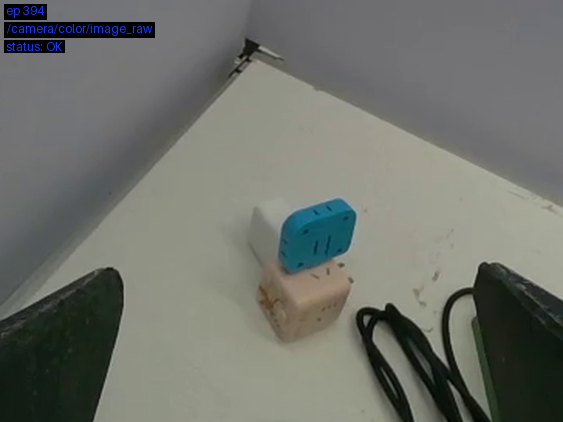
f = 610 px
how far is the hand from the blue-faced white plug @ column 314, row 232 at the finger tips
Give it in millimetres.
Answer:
333 millimetres
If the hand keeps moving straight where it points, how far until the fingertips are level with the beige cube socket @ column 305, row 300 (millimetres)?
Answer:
169 millimetres
